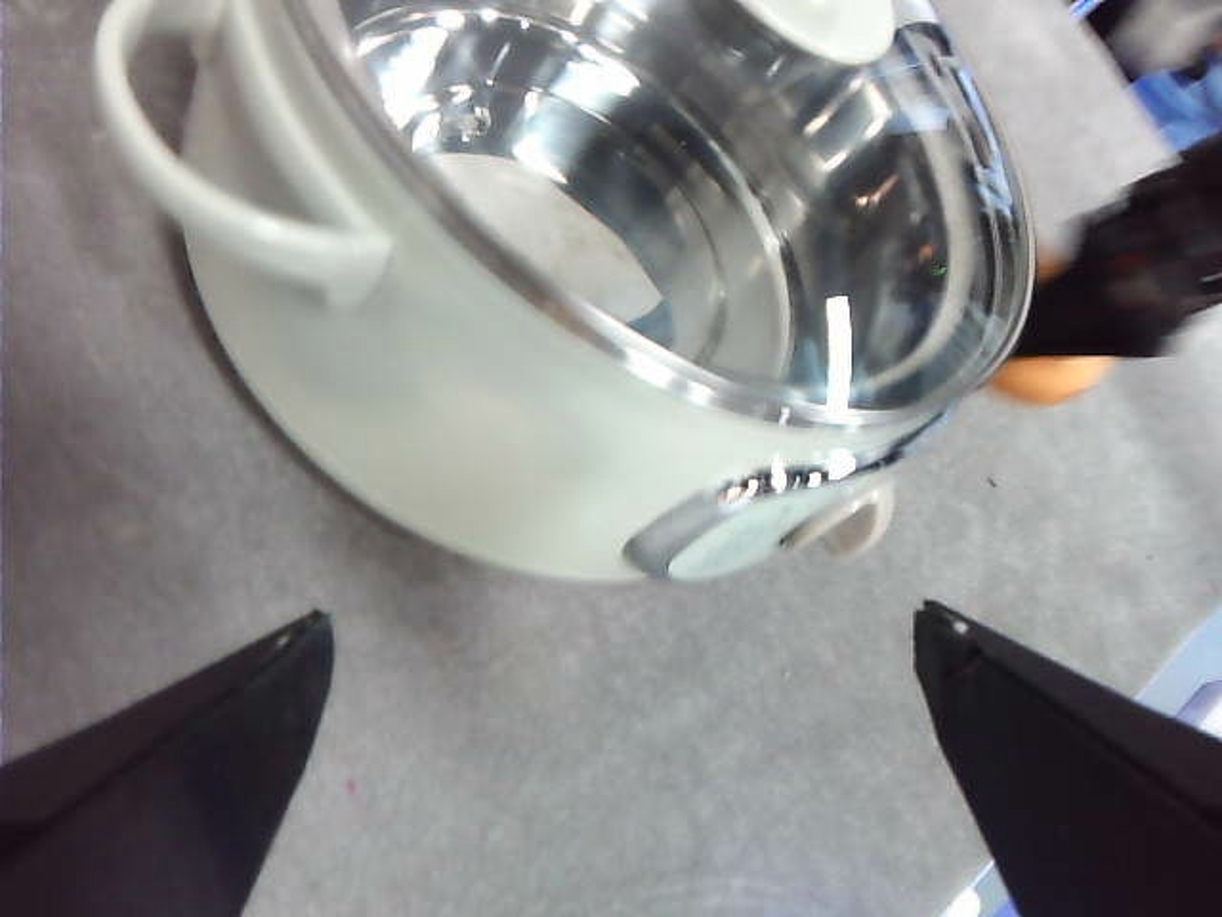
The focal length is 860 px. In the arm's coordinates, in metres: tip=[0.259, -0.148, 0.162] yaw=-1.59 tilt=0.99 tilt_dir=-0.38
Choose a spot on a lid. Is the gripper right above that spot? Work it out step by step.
Lid: pixel (778, 220)
Spot straight below the gripper: (374, 803)
Gap right in the image ≈ 0.118 m
Gap up in the image ≈ 0.226 m
Image right, in the arm's axes = (cos(yaw), sin(yaw)) = (cos(-1.59), sin(-1.59)) = (-0.019, -1.000)
Image up, in the arm's axes = (-sin(yaw), cos(yaw)) = (1.000, -0.019)
Move = gap right × image right + gap up × image up = 0.118 × (-0.019, -1.000) + 0.226 × (1.000, -0.019) = (0.224, -0.122) m
Goal = tip + move = (0.259, -0.148) + (0.224, -0.122) = (0.483, -0.270) m
Length of the move = √(0.224² + (-0.122)²) = 0.255 m
Lined up (within 0.02 m)? 0.255 ≥ 0.02, so no
